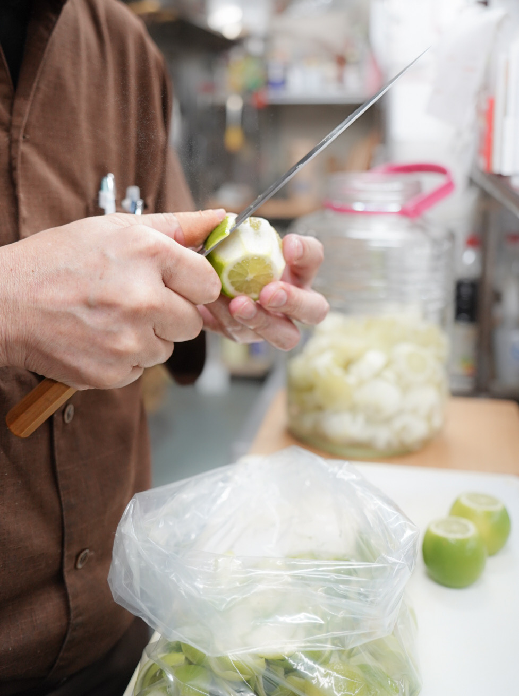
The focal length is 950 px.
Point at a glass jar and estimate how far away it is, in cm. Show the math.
Location: (375, 317)
Endpoints: (360, 457), (391, 167)
Span in pixels = √((391 - 360)² + (457 - 167)²) = 292 px
True span ≈ 31.1 cm
Distance = focal length · true span / span in pixels = 950 · 31.1 / 292 = 101.2 cm
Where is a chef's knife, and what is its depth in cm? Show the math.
Location: (61, 393)
Endpoints: (13, 431), (427, 48)
Span in pixels = √((427 - 13)² + (431 - 48)²) = 564 px
True span ≈ 37.1 cm
Distance = focal length · true span / span in pixels = 950 · 37.1 / 564 = 62.5 cm
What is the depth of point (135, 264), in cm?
60.0
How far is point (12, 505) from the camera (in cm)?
68.6
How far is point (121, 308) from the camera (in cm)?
60.0
